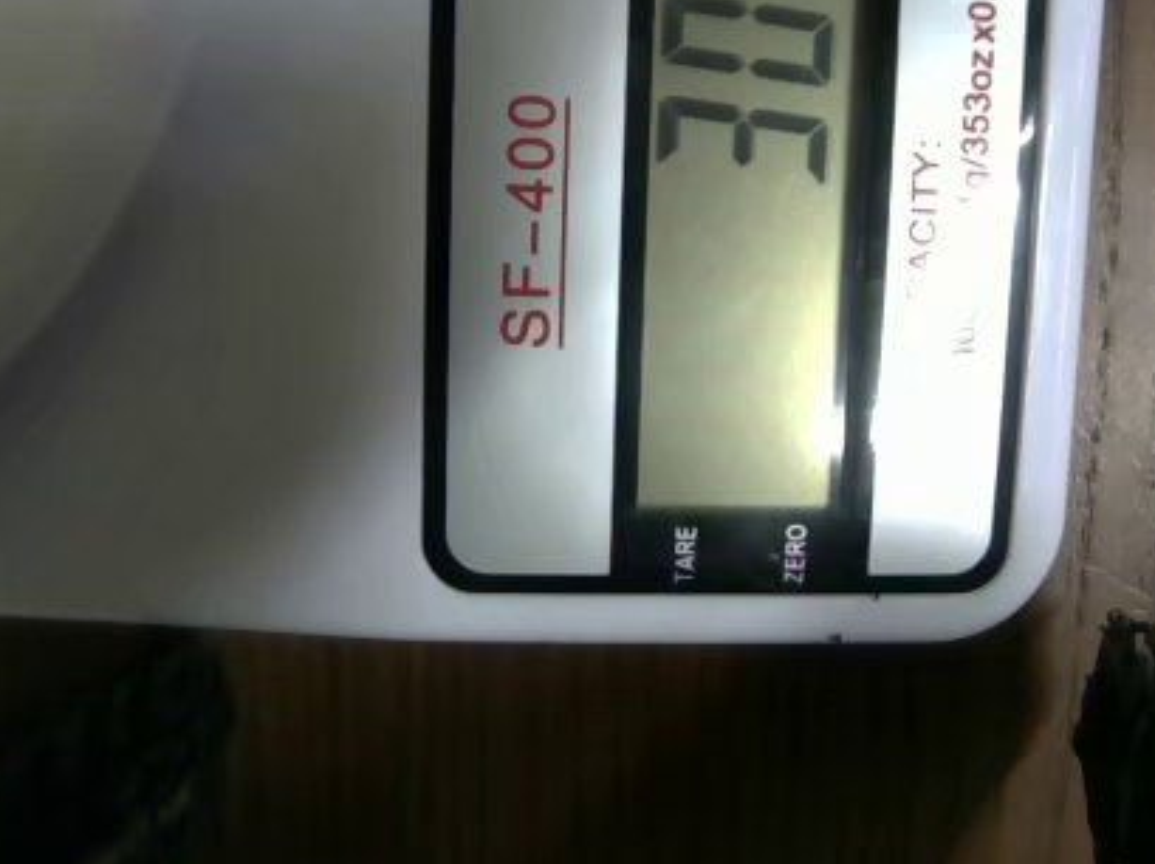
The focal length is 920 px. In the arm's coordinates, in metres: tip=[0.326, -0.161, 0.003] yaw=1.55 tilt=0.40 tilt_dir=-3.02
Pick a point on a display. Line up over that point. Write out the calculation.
Display: at (741, 427)
Where the gripper would land: (658, 647)
Offset right in the image ≈ 0.008 m
Offset up in the image ≈ 0.028 m
Image right, in the arm's axes = (cos(yaw), sin(yaw)) = (cos(1.55), sin(1.55)) = (0.021, 1.000)
Image up, in the arm's axes = (-sin(yaw), cos(yaw)) = (-1.000, 0.021)
Move = offset right * image right + offset up * image up = 0.008 * (0.021, 1.000) + 0.028 * (-1.000, 0.021) = (-0.028, 0.009) m
Goal = tip + move = (0.326, -0.161) + (-0.028, 0.009) = (0.298, -0.152) m
Length of the move = sqrt((-0.028)^2 + 0.009^2) = 0.029 m
Lined up before the move (within 0.02 m)? 0.029 >= 0.02, so no
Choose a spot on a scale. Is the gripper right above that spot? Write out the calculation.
Scale: at (557, 343)
Where the gripper would land: (658, 647)
Offset right in the image ≈ -0.009 m
Offset up in the image ≈ 0.036 m
Image right, in the arm's axes = (cos(yaw), sin(yaw)) = (cos(1.55), sin(1.55)) = (0.021, 1.000)
Image up, in the arm's axes = (-sin(yaw), cos(yaw)) = (-1.000, 0.021)
Move = offset right * image right + offset up * image up = -0.009 * (0.021, 1.000) + 0.036 * (-1.000, 0.021) = (-0.036, -0.008) m
Goal = tip + move = (0.326, -0.161) + (-0.036, -0.008) = (0.290, -0.169) m
Length of the move = sqrt((-0.036)^2 + (-0.008)^2) = 0.037 m
Lined up (within 0.02 m)? 0.037 >= 0.02, so no
